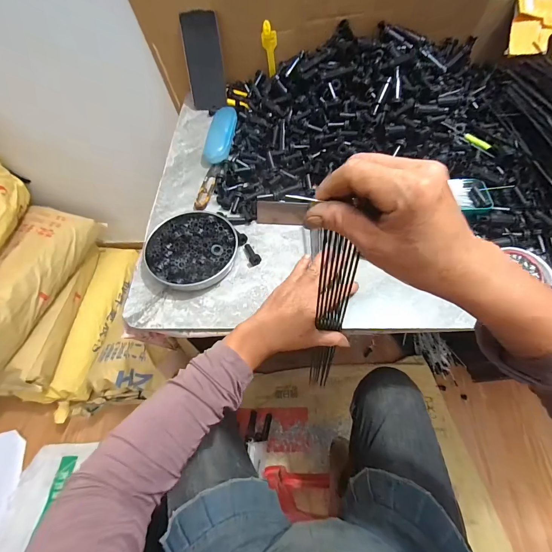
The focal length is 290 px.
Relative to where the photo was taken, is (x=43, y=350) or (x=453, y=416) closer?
(x=43, y=350)

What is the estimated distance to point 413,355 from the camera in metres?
1.123

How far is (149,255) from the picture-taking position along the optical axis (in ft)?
1.420

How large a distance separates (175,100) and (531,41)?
2.571 feet

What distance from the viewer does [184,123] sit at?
653mm

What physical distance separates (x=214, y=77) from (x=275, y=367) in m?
0.935

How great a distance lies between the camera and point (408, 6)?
84.1 centimetres

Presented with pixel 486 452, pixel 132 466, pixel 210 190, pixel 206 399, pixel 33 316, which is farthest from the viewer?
pixel 486 452

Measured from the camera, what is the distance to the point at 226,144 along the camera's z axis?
56.6 cm

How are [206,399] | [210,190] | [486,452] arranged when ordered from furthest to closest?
[486,452] → [210,190] → [206,399]

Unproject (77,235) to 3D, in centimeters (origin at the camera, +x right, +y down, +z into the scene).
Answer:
(-71.2, -14.5, 102.2)

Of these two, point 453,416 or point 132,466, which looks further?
point 453,416

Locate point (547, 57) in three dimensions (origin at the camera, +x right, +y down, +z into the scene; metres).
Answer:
(0.525, -0.422, 0.552)

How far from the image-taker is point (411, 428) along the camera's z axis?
0.487 m

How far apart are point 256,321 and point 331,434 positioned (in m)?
0.884

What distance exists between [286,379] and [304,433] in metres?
0.193

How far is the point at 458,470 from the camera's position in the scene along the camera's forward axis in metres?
0.992

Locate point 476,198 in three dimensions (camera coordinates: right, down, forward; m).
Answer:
(0.322, -0.124, 0.459)

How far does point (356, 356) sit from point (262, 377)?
384 mm

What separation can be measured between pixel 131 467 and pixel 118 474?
1.0 centimetres

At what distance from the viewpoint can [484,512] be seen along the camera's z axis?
3.032 feet

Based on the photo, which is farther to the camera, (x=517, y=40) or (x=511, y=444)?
(x=511, y=444)

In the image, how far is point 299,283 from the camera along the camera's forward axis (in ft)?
1.272
